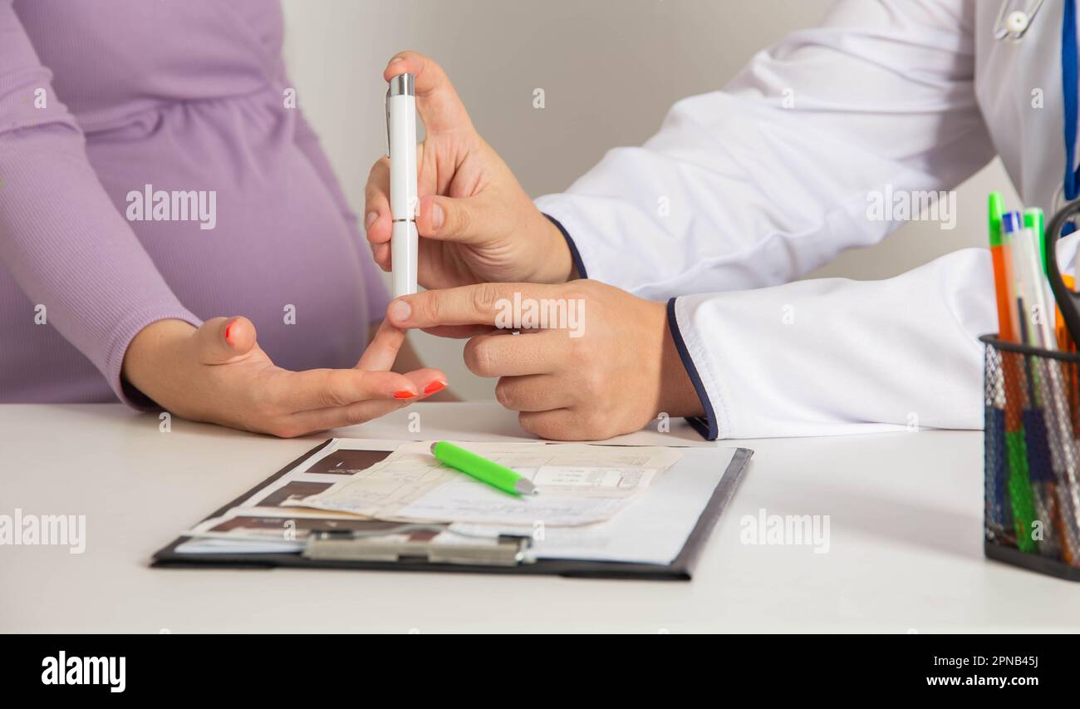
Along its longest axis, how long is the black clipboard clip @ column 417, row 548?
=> 89 mm
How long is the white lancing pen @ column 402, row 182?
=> 126 mm
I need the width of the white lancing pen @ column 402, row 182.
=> 14 mm
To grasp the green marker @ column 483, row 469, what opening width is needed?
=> 10 mm
